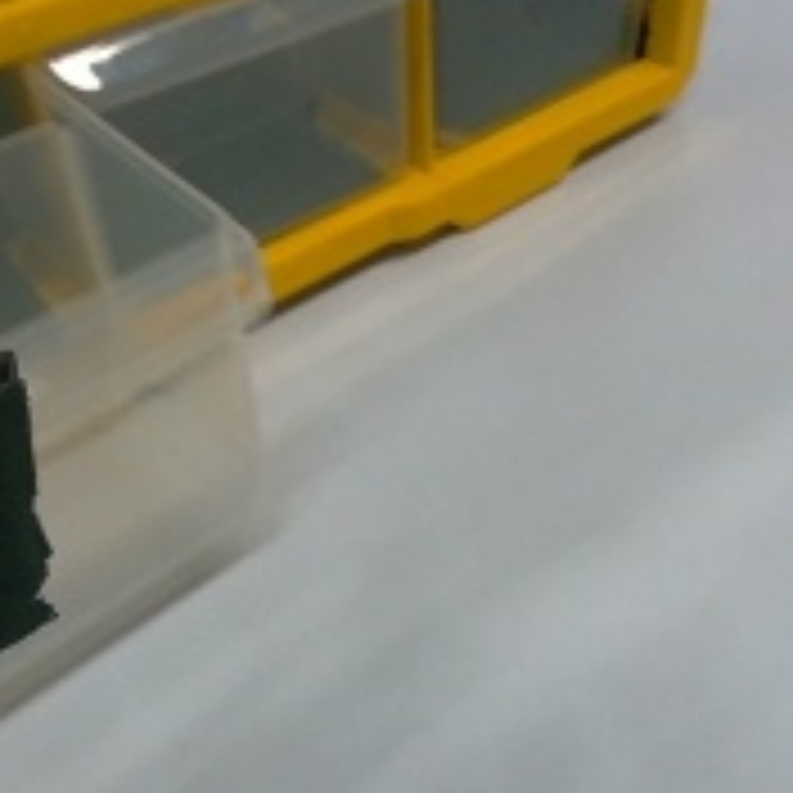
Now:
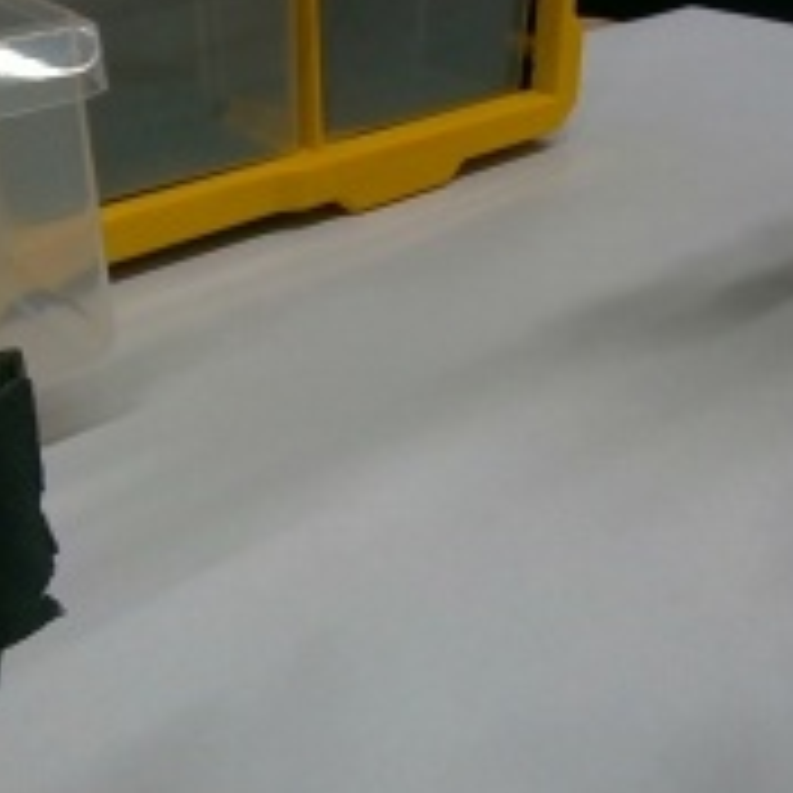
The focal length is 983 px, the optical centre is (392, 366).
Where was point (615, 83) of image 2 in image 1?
[726, 10]
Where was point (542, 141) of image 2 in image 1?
[663, 112]
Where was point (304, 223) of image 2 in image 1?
[417, 248]
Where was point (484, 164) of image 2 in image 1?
[600, 149]
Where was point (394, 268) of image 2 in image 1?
[520, 310]
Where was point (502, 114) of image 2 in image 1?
[618, 98]
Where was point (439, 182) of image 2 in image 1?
[554, 179]
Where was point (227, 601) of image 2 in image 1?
[414, 789]
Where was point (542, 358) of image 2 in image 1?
[692, 439]
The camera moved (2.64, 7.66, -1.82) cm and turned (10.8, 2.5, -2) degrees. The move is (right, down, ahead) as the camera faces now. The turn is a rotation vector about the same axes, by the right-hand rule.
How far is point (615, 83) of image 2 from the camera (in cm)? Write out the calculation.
In image 1: (726, 10)
Lens distortion: small
Corrected for the turn = (726, 10) rotated by (-10.8, -2.5, 2) degrees = (673, 222)
Disparity in y = 222 - 83 = 139 px
Pixels from centre = 222 - 366 = -144 px
Depth = (focal length * move down - pixels from centre * move ahead) / disparity = (983 * 7.66 - (-144) * (-1.82)) / 139 = (7529.78 - 262.08) / 139 = 7267.7 / 139 = 52.3 cm
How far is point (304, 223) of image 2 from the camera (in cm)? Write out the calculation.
In image 1: (417, 248)
Lens distortion: small
Corrected for the turn = (417, 248) rotated by (-10.8, -2.5, 2) degrees = (375, 434)
Disparity in y = 434 - 223 = 211 px
Pixels from centre = 434 - 366 = 68 px
Depth = (focal length * move down - pixels from centre * move ahead) / disparity = (983 * 7.66 - 68 * (-1.82)) / 211 = (7529.78 - (-123.76)) / 211 = 7653.54 / 211 = 36.3 cm
